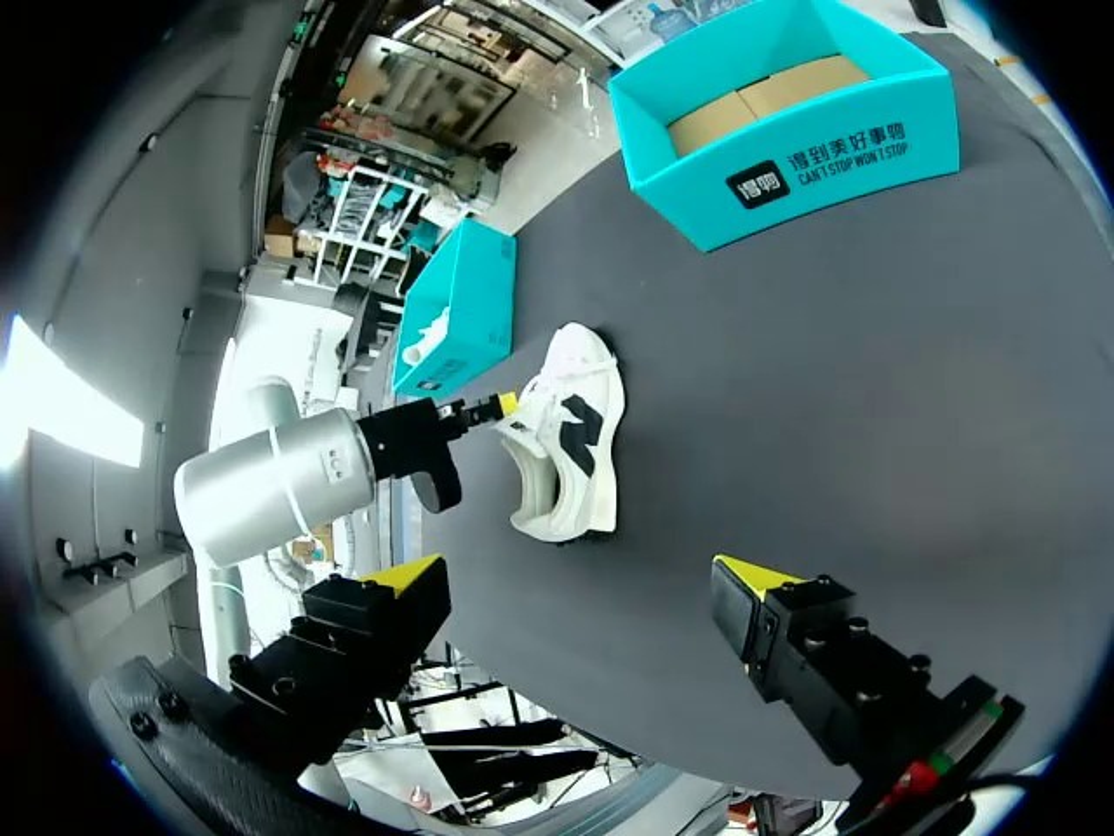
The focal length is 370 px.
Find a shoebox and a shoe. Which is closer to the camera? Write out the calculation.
Shoebox: at (465, 279), depth ~ 63.6 cm
Shoe: at (559, 436), depth ~ 42.1 cm
Depths: 42.1 < 63.6
Answer: shoe
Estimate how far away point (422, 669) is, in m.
1.86
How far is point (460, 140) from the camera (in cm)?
286.6
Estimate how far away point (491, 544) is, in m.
0.67
